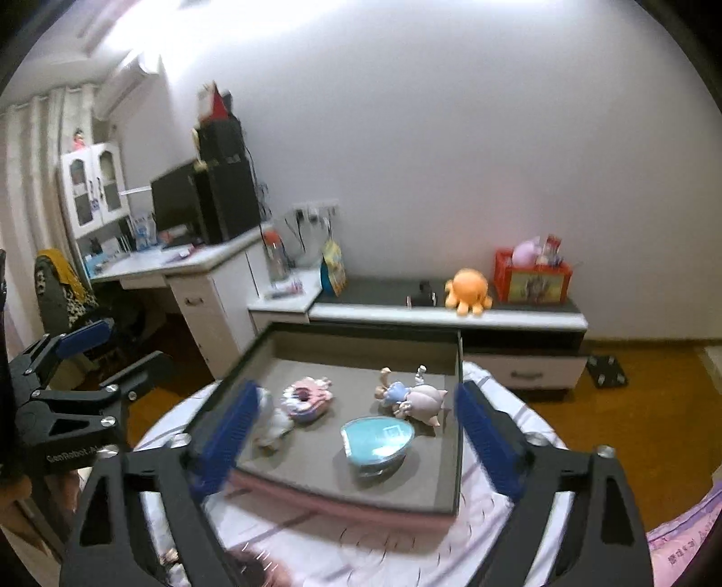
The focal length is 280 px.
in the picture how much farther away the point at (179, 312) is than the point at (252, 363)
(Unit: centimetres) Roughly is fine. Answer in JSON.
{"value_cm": 169}
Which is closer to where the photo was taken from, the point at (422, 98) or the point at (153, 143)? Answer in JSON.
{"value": "point at (422, 98)"}
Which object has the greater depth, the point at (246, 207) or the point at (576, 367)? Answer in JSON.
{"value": "point at (246, 207)"}
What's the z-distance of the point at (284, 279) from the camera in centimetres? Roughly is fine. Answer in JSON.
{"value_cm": 137}
